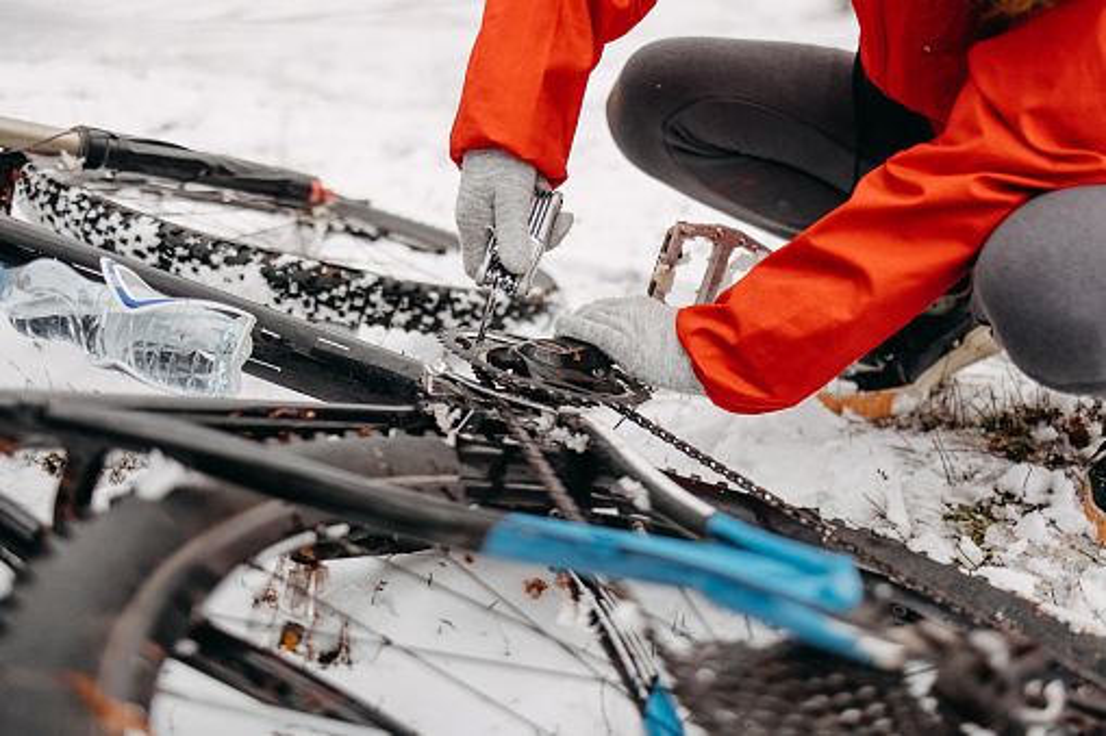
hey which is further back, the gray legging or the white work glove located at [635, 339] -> My answer is the gray legging.
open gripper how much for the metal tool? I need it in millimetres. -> Approximately 42 millimeters.
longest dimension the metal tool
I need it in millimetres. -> Probably 135 millimeters.
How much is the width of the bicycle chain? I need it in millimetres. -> Roughly 7 millimeters.
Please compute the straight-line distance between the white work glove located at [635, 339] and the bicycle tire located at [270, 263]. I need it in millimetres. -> Somewhere around 451 millimeters.
